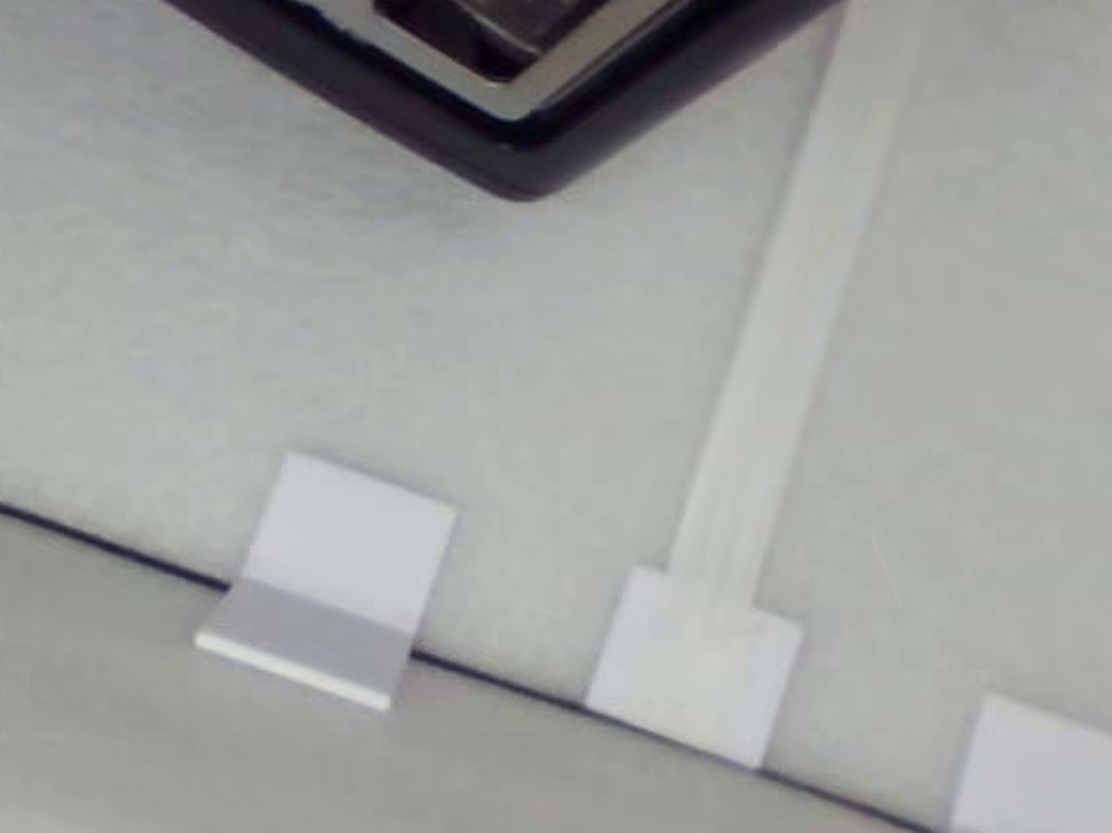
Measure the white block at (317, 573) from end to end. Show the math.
True size ≈ 7.5 cm
Edges: (251, 550), (423, 611)
Apparent size = √((423 - 251)² + (611 - 550)²) = 182 px
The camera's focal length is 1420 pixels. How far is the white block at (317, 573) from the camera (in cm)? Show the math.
Distance = focal length × true size / apparent size = 1420 × 7.5 / 182 = 58.5 cm
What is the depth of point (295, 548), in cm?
58.2
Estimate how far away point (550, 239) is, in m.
0.622
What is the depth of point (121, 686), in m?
0.496
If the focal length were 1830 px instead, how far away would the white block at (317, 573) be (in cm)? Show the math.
Distance = focal length × true size / apparent size = 1830 × 7.5 / 182 = 75.4 cm
